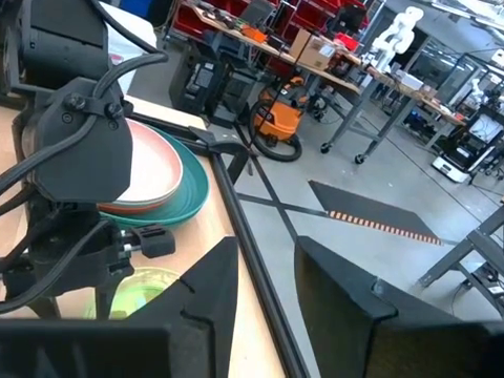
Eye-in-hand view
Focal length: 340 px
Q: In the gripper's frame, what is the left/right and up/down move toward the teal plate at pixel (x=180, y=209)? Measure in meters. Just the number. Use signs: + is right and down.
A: [-0.085, 0.141]
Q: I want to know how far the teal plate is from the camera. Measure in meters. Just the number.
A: 0.491
